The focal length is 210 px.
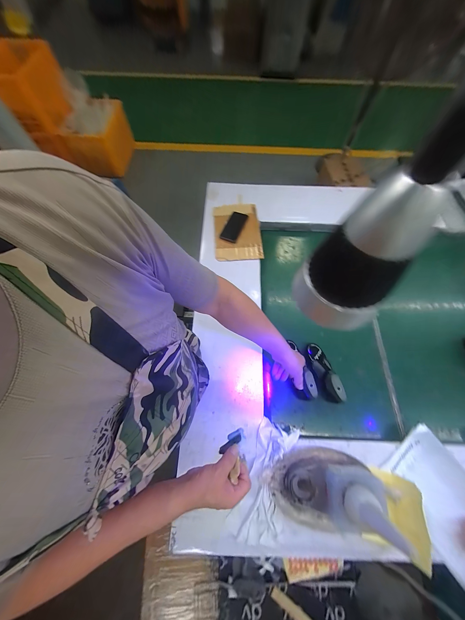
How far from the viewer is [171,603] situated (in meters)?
0.611

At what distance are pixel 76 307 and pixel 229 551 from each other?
701mm

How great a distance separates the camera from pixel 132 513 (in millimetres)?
331

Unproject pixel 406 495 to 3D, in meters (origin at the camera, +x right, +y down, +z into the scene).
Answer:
(0.436, 0.464, 0.519)

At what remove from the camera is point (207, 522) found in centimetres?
54.6

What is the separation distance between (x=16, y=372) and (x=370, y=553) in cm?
84.9

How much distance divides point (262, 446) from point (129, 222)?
0.657 metres

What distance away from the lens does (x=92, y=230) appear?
0.620 feet

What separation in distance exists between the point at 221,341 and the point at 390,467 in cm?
61.2

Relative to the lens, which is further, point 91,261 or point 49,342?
point 91,261

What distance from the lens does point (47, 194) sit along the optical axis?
16.7cm

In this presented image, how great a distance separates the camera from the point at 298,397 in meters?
0.712

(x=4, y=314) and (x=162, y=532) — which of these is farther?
(x=162, y=532)

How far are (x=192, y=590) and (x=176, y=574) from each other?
0.064 m

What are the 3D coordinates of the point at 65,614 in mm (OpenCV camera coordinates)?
(-845, 1541, 1047)

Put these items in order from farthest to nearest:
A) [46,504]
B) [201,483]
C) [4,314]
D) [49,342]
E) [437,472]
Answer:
[437,472], [201,483], [46,504], [49,342], [4,314]

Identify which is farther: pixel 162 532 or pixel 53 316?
pixel 162 532

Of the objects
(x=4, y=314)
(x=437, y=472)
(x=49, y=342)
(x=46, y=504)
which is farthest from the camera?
(x=437, y=472)

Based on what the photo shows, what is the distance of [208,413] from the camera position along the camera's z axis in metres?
0.634

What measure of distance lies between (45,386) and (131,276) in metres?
0.116

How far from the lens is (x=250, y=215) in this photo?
99.5 cm

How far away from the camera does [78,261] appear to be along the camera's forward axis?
17.9 centimetres

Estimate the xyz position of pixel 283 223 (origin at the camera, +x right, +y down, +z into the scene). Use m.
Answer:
(0.242, -0.413, 0.988)
